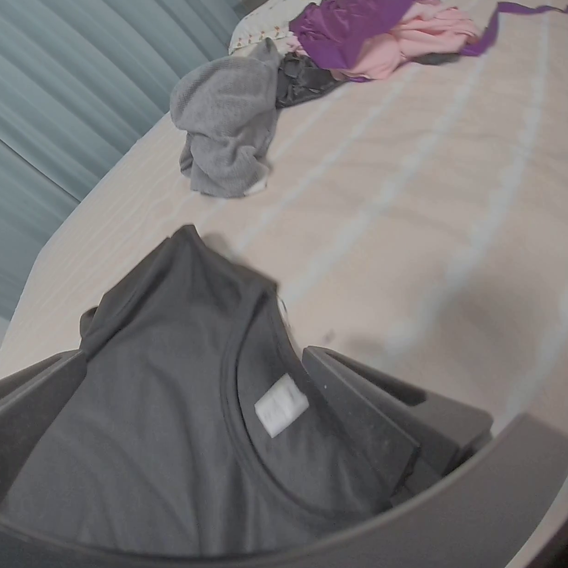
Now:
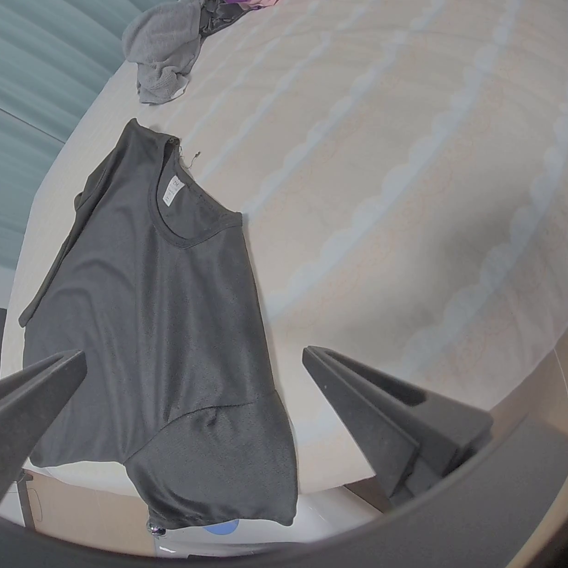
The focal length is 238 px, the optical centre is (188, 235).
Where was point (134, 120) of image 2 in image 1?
[191, 228]
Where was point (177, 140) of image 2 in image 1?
[272, 285]
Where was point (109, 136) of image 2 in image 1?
[133, 220]
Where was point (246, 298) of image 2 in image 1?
out of view
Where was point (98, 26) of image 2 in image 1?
[131, 84]
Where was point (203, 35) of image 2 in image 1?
[279, 106]
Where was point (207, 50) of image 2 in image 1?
[290, 128]
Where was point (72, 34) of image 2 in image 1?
[103, 88]
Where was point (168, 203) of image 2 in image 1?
[272, 428]
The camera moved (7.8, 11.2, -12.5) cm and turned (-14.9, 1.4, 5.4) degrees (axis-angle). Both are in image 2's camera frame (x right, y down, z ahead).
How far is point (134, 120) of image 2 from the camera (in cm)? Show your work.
Match in image 1: (191, 228)
Lens distortion: too large to triangulate
Depth by eye ~ 34.2 cm
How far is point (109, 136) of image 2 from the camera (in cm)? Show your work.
Match in image 1: (133, 220)
Lens distortion: too large to triangulate
Depth by eye ~ 55.9 cm
